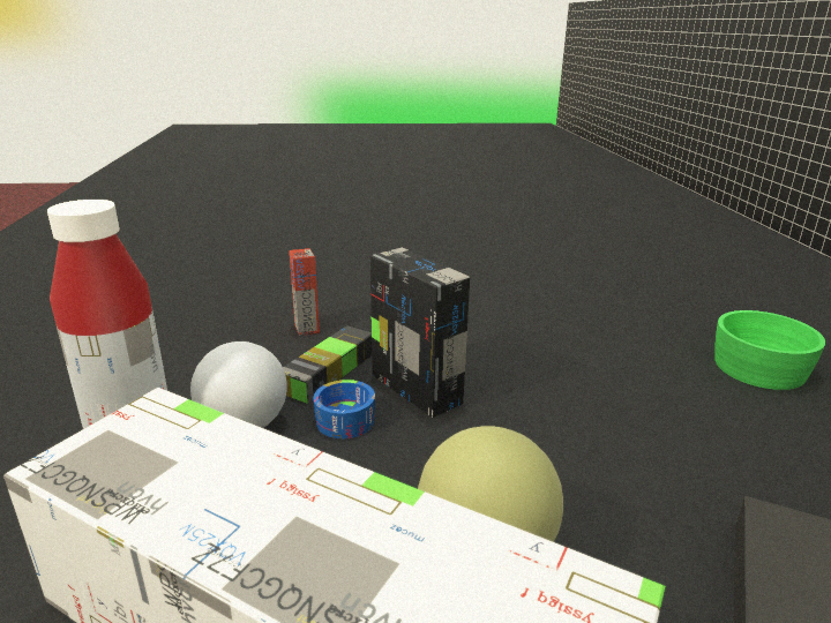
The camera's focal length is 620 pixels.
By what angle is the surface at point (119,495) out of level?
0 deg

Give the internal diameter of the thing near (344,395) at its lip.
3.2 cm

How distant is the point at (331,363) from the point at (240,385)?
8.7 cm

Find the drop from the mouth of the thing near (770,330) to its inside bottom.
2.8 cm

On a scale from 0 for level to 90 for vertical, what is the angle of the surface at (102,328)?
90 deg

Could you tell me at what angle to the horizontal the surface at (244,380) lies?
51 deg

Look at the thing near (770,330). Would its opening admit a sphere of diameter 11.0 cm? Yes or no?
No

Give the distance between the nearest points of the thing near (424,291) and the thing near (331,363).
1.7 cm

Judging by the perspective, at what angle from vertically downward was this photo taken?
65 deg

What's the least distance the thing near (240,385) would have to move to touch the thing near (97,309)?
1.2 cm

